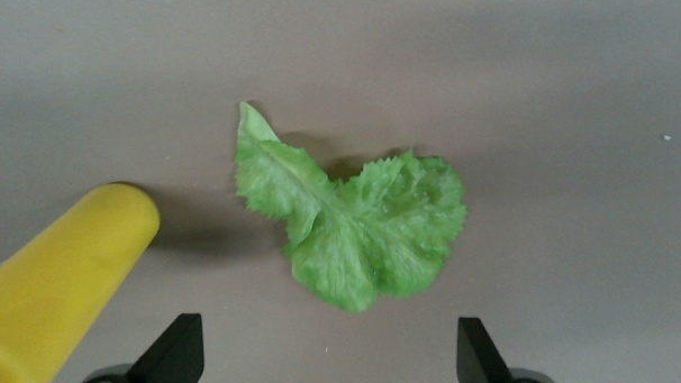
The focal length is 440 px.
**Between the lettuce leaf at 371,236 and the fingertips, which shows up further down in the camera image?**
the fingertips

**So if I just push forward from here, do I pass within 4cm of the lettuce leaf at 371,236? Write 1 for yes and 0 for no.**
1

